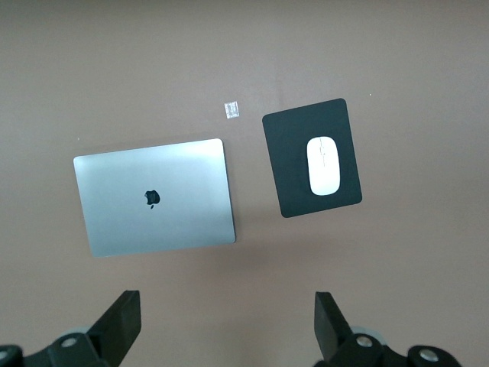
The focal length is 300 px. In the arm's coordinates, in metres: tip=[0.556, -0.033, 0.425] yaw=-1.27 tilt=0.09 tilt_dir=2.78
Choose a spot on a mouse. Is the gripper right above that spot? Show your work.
Mouse: at (323, 164)
Going straight down, the gripper lands at: (253, 184)
Error right in the picture ≈ 0.135 m
Error up in the picture ≈ 0.037 m
Picture right, in the arm's axes = (cos(yaw), sin(yaw)) = (cos(-1.27), sin(-1.27)) = (0.296, -0.955)
Picture up, in the arm's axes = (-sin(yaw), cos(yaw)) = (0.955, 0.296)
Move = error right × picture right + error up × picture up = 0.135 × (0.296, -0.955) + 0.037 × (0.955, 0.296) = (0.075, -0.118) m
Goal = tip + move = (0.556, -0.033) + (0.075, -0.118) = (0.631, -0.151) m
Length of the move = √(0.075² + (-0.118)²) = 0.140 m
Lined up (within 0.02 m)? 0.140 ≥ 0.02, so no
